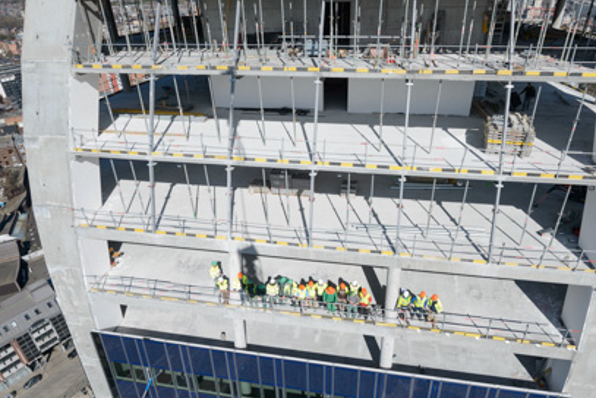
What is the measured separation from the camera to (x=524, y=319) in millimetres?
13154

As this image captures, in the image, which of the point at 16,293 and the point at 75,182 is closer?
the point at 75,182

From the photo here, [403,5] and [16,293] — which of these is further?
[16,293]

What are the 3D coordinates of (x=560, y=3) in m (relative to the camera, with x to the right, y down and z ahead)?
(11.58, -8.61, 17.35)

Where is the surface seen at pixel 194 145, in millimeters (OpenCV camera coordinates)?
(-3431, -1769, 13662)

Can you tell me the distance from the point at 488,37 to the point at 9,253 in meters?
59.6

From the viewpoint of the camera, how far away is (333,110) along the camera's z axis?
1562 centimetres

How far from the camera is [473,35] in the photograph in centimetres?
1341

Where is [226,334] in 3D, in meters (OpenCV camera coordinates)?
(-2.77, 5.30, 15.93)

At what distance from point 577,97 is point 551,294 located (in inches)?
346

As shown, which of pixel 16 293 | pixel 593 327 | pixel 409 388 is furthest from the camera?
pixel 16 293

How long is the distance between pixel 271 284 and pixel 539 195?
34.6ft

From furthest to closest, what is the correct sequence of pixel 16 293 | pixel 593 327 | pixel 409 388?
1. pixel 16 293
2. pixel 409 388
3. pixel 593 327

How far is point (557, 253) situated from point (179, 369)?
1375 centimetres

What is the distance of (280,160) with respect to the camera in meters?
12.2

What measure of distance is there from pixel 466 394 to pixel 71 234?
1444cm

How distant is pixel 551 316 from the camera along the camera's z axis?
13189mm

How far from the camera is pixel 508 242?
12.3 m

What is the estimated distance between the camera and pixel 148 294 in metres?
14.5

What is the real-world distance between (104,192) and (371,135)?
412 inches

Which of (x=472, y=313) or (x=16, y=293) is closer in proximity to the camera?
(x=472, y=313)

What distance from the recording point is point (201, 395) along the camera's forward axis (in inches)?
634

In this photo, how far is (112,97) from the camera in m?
18.6
